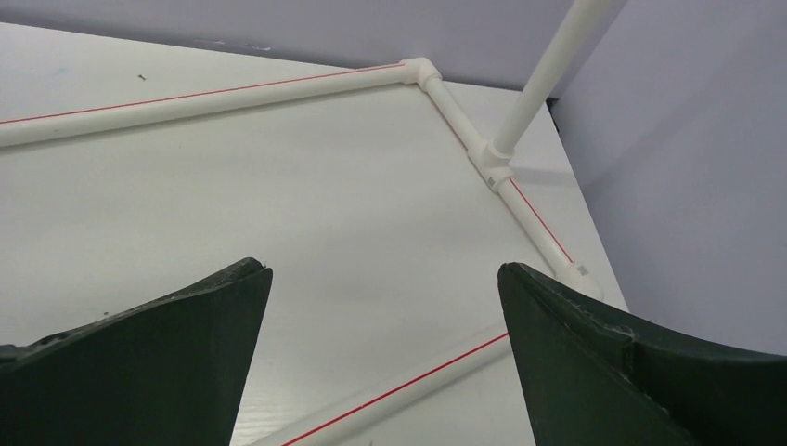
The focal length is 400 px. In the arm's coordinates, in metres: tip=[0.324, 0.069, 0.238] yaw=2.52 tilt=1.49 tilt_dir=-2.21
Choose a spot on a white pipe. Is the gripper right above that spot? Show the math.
White pipe: pixel (345, 417)
Spot straight below the gripper: (334, 399)
Offset right in the image: about 0.010 m
Offset up in the image: about -0.015 m
Image right, in the arm's axes = (cos(yaw), sin(yaw)) = (cos(2.52), sin(2.52)) = (-0.813, 0.582)
Image up, in the arm's axes = (-sin(yaw), cos(yaw)) = (-0.582, -0.813)
Move = offset right * image right + offset up * image up = 0.010 * (-0.813, 0.582) + (-0.015) * (-0.582, -0.813) = (0.001, 0.018) m
Goal = tip + move = (0.324, 0.069) + (0.001, 0.018) = (0.325, 0.087) m
Distance to move = sqrt(0.001^2 + 0.018^2) = 0.018 m
Lined up (within 0.02 m)? 0.018 < 0.02, so yes
